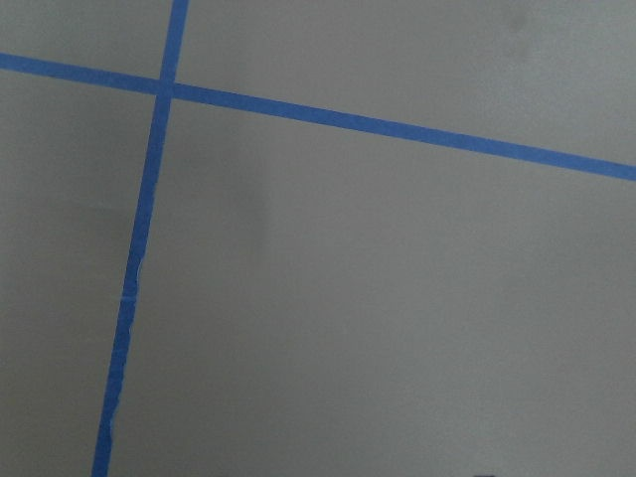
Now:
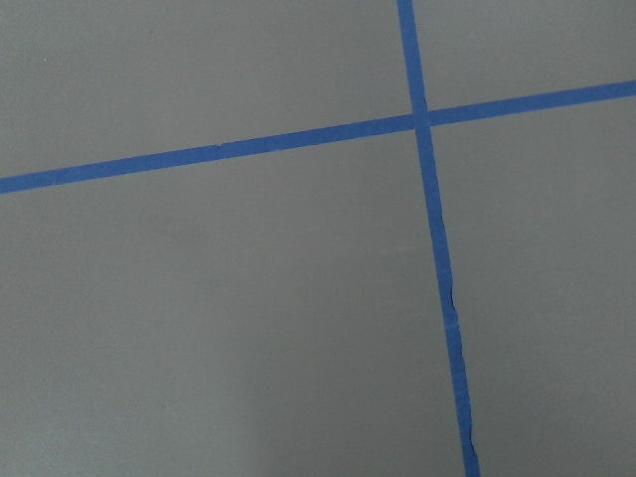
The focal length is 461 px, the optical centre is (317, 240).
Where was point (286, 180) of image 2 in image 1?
[13, 101]
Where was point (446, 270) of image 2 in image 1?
[141, 242]
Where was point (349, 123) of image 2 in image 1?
[93, 68]
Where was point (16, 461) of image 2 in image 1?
out of view
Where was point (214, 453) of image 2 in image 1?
out of view
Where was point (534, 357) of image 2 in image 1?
[201, 356]
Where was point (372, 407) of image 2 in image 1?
[21, 355]
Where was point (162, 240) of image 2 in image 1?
out of view
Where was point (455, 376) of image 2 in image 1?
[116, 350]
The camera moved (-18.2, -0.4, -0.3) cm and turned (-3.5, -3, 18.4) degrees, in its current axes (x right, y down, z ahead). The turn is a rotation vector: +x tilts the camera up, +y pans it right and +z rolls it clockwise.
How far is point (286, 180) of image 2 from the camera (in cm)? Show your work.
Same point in image 1: (13, 101)
Lens distortion: small
Without the rotation = (13, 101) rotated by (3.5, 3, -18.4) degrees = (11, 174)
Disparity in x = 11 - 286 = -275 px
Pixels from centre = 11 - 317 = -306 px
Depth = (focal length * move right - pixels from centre * move ahead) / disparity = (461 * (-18.2) - (-306) * (-0.3)) / (-275) = (-8390.2 - 91.8) / (-275) = -8482 / (-275) = 30.8 cm
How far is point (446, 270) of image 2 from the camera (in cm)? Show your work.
Same point in image 1: (141, 242)
Lens distortion: small
Without the rotation = (141, 242) rotated by (3.5, 3, -18.4) degrees = (173, 265)
Disparity in x = 173 - 446 = -273 px
Pixels from centre = 173 - 317 = -144 px
Depth = (focal length * move right - pixels from centre * move ahead) / disparity = (461 * (-18.2) - (-144) * (-0.3)) / (-273) = (-8390.2 - 43.2) / (-273) = -8433.4 / (-273) = 30.9 cm
